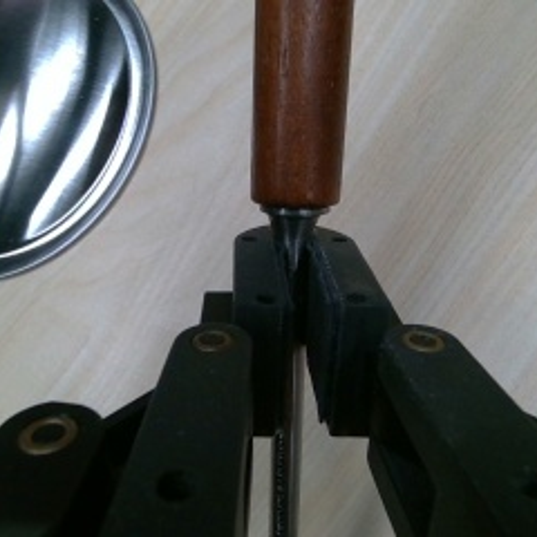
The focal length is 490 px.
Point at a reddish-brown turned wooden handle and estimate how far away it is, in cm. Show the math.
Position in the image: (305, 27)
Edge pixels: (253, 102), (345, 105)
Span in pixels = √((345 − 253)² + (105 − 102)²) = 92 px
Physical span ≈ 1.7 cm
Distance from the camera = focal length × physical span / span in pixels = 490 × 1.7 / 92 = 9.1 cm
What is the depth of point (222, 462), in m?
0.053
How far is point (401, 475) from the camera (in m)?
0.073
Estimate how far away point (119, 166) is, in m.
0.186
